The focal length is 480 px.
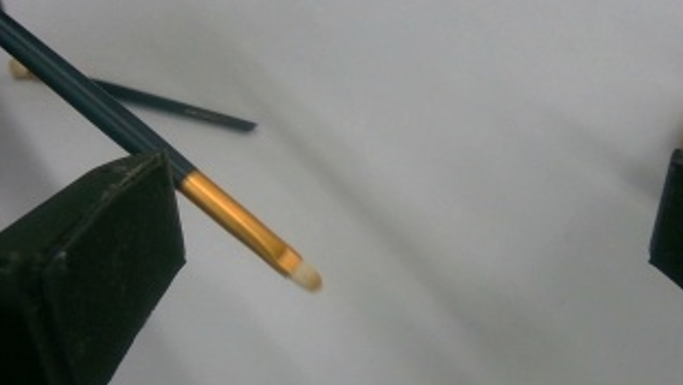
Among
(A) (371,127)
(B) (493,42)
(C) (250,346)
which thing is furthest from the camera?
(B) (493,42)

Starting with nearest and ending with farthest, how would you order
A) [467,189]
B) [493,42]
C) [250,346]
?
[250,346]
[467,189]
[493,42]

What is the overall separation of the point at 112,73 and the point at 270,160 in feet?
0.39

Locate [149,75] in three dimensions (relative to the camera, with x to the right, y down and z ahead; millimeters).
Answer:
(-107, -66, 275)

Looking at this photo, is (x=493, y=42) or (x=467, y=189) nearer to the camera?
(x=467, y=189)

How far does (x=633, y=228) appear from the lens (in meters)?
0.19

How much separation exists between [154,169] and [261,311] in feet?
0.42

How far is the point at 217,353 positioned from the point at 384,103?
0.14 metres

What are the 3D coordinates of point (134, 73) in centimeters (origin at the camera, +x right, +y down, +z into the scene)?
(-11.6, -6.8, 27.7)

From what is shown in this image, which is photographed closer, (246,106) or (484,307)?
(484,307)

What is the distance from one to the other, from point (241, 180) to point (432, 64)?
0.388 feet

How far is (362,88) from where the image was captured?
0.822ft

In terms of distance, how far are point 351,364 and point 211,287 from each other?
0.218ft

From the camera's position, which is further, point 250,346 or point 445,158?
point 445,158

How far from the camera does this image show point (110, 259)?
0.218 feet

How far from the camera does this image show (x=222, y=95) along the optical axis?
0.26 m

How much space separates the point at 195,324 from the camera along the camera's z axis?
19.5cm

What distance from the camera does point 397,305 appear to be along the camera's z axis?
0.19 m

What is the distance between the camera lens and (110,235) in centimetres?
6.7

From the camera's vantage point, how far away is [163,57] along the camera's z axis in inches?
11.07

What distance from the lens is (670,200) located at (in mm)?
74

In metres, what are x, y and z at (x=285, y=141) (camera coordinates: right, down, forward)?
(-0.027, -0.026, 0.238)

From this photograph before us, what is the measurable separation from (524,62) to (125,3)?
9.91 inches
